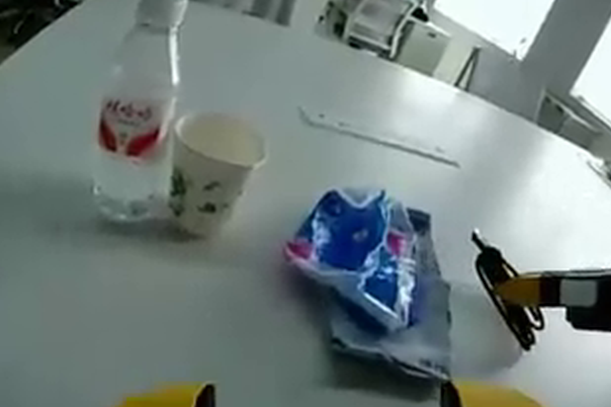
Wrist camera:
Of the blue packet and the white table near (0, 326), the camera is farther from the blue packet.
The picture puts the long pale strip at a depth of 65.1cm.
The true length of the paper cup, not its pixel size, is 10.0cm.
